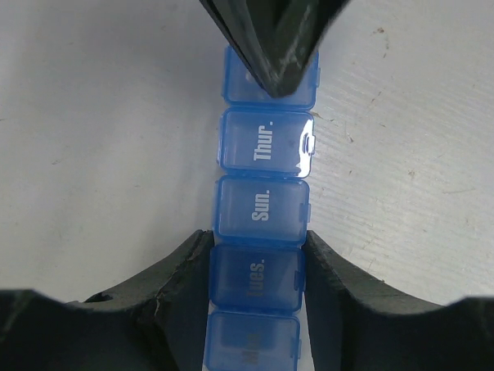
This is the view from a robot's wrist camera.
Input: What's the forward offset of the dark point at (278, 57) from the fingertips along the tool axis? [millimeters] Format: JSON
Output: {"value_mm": 11}
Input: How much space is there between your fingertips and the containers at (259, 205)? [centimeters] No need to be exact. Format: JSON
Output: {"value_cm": 2}
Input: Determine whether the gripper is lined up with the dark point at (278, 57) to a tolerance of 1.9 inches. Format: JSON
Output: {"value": false}
